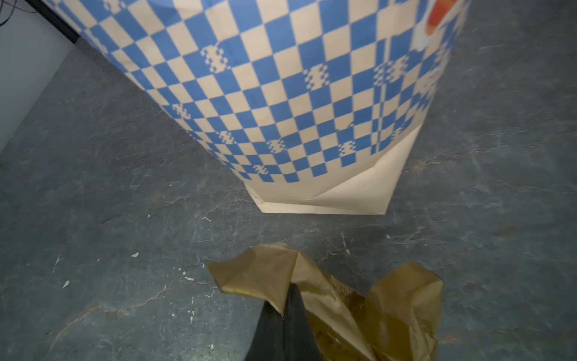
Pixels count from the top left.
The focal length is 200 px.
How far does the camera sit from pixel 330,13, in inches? 3.2
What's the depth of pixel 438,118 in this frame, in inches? 10.7
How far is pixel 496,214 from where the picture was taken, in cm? 21.8
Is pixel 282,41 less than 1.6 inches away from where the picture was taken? no
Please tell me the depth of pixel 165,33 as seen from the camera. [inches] 3.6
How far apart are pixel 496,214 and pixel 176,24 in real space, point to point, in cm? 32.2
